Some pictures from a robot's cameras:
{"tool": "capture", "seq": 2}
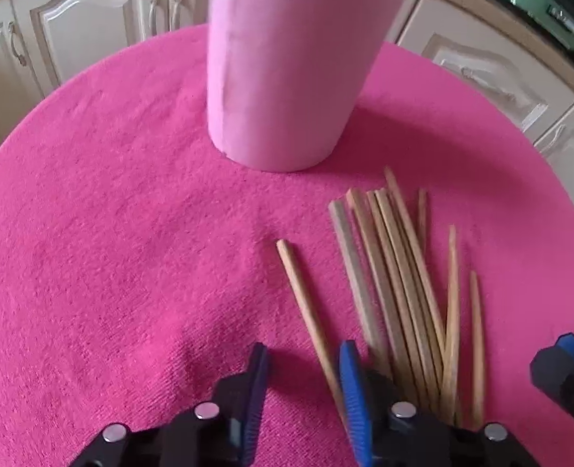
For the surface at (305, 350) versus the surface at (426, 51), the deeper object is the surface at (426, 51).
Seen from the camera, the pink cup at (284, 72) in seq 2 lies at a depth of 11.0 centimeters.
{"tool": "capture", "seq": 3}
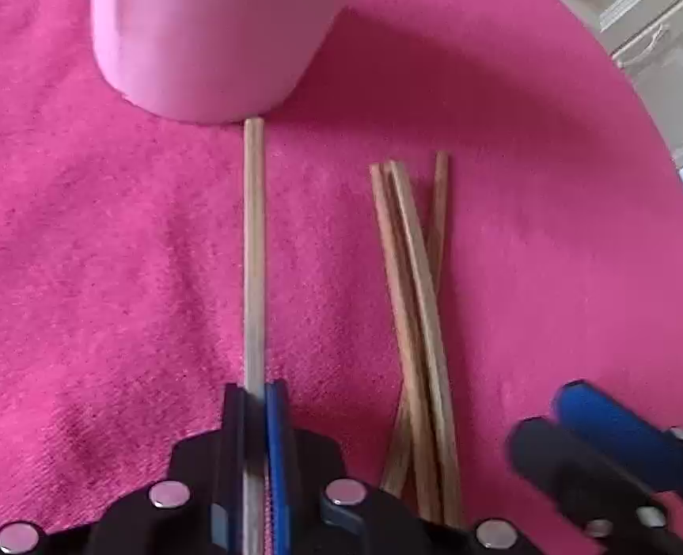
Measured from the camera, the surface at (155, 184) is 13.7 centimeters away.
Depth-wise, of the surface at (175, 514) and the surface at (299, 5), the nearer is the surface at (175, 514).
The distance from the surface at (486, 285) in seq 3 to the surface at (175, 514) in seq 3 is 13.9 centimeters.
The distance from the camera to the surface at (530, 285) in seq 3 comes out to 18.9 centimeters.
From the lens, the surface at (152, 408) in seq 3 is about 12.0 centimeters away.
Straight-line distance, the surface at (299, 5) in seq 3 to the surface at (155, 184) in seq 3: 6.8 centimeters.
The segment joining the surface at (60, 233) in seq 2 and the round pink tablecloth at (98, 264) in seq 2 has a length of 3.3 centimeters.
